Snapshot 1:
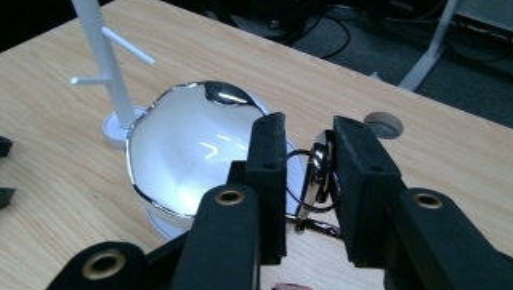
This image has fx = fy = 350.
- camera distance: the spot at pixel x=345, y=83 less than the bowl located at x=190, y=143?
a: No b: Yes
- a: No
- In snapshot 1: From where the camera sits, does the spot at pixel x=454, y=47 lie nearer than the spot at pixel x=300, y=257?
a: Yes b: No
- b: No
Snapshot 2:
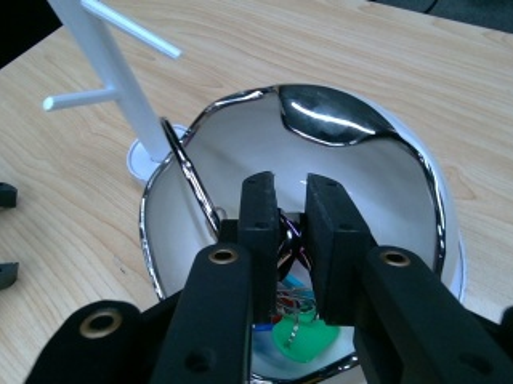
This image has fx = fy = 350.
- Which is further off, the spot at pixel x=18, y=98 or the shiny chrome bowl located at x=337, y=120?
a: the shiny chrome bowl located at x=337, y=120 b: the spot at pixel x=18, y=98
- b: the spot at pixel x=18, y=98
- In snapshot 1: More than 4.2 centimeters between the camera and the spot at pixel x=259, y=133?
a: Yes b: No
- a: Yes
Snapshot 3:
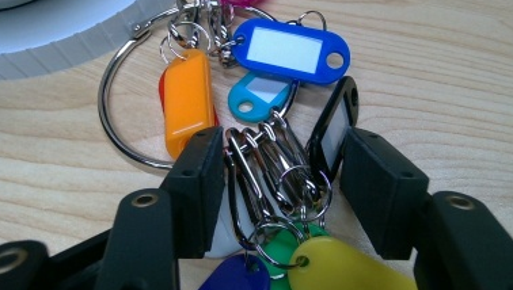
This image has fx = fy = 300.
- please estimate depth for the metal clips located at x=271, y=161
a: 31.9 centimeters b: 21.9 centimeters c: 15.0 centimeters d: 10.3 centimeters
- d: 10.3 centimeters
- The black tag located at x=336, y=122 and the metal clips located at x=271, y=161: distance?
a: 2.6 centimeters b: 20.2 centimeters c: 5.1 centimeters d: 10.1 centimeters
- a: 2.6 centimeters
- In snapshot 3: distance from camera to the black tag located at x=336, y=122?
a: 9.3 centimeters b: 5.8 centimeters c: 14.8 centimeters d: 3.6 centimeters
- a: 9.3 centimeters
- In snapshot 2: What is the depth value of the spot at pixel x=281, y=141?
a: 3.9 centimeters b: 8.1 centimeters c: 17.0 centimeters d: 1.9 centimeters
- c: 17.0 centimeters
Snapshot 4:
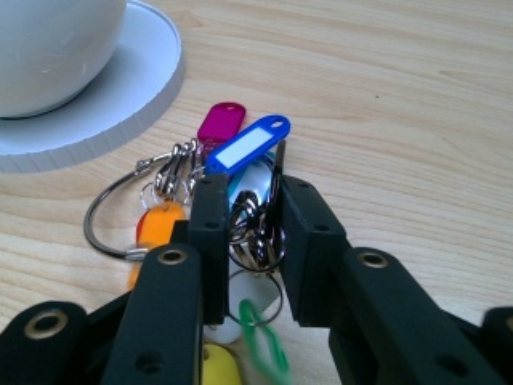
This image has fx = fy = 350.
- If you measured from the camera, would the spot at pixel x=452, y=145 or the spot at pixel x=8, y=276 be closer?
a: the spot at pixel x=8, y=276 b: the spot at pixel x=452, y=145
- a: the spot at pixel x=8, y=276
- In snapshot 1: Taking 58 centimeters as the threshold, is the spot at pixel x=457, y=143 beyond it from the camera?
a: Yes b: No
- b: No
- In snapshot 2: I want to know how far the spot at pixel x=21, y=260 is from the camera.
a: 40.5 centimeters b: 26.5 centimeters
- b: 26.5 centimeters
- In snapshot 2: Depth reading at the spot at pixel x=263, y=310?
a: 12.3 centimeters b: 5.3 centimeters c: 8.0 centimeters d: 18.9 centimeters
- c: 8.0 centimeters
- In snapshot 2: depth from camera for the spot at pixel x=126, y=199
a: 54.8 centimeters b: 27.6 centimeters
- b: 27.6 centimeters
